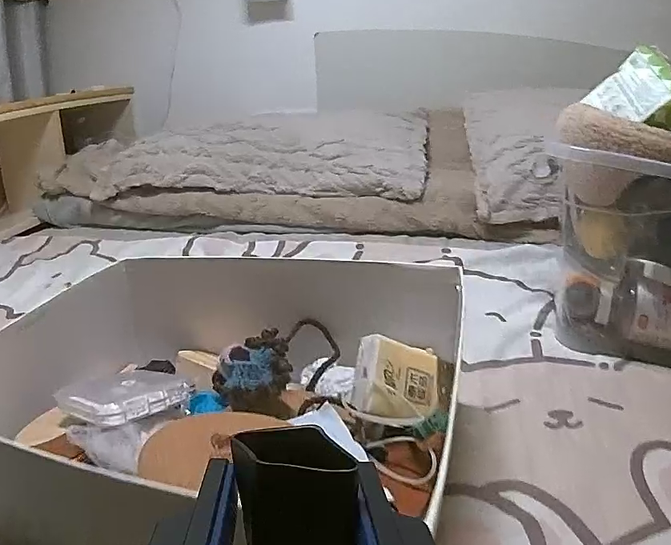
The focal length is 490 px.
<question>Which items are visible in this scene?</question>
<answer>Visible are a bed with pillows and a patterned sheet, an open white box of assorted items, a filled clear container, a wooden shelf and a black gripper.</answer>
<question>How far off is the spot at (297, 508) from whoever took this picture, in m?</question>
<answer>The spot at (297, 508) sits about 0.097 m away.</answer>
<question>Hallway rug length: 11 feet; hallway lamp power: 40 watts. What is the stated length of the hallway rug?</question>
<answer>The stated length of the hallway rug is 11 feet.</answer>
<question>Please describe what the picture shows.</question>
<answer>The picture shows a black gripper in front of an open white box of assorted small items, resting on a bed with a cartoon-patterned sheet, with a filled clear container to the right.</answer>
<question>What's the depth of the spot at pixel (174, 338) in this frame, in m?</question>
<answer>It's 0.448 m away.</answer>
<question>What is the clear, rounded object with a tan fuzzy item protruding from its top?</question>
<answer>A transparent plastic container.</answer>
